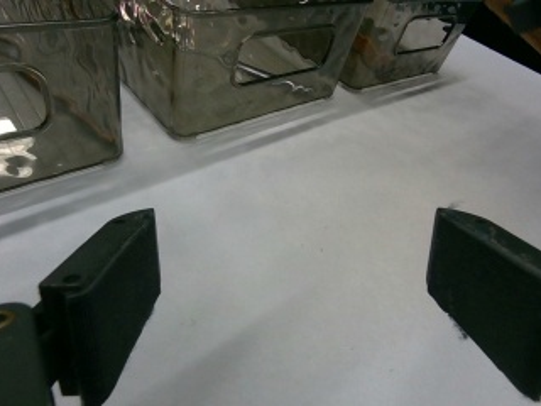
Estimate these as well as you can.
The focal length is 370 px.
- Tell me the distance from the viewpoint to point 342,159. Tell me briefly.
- Point 342,159 sits 0.248m from the camera.
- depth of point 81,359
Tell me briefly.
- Point 81,359 is at a depth of 0.062m.
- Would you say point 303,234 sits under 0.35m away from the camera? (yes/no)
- Yes.
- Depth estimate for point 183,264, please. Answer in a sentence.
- From the look of it, point 183,264 is 0.165m from the camera.
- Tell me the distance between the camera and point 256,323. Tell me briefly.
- Point 256,323 lies at roughly 0.153m from the camera.
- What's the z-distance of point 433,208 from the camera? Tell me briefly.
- The range from the camera to point 433,208 is 0.233m.
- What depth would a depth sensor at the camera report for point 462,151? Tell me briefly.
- The image puts point 462,151 at a depth of 0.292m.
